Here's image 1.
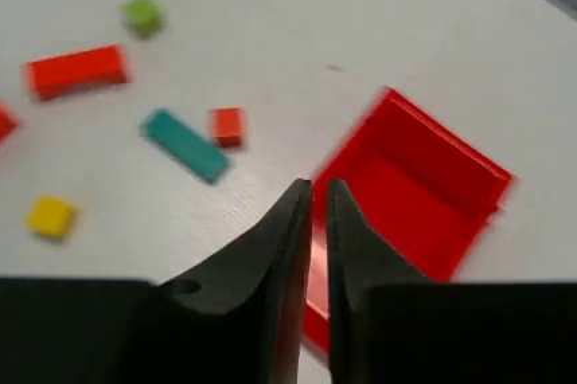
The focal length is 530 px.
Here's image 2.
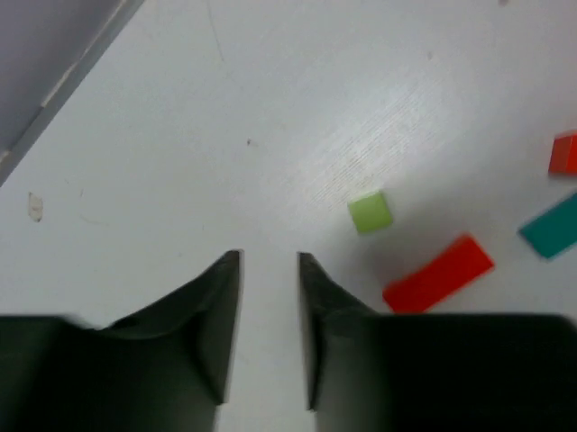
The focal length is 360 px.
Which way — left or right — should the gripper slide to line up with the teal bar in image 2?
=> Right
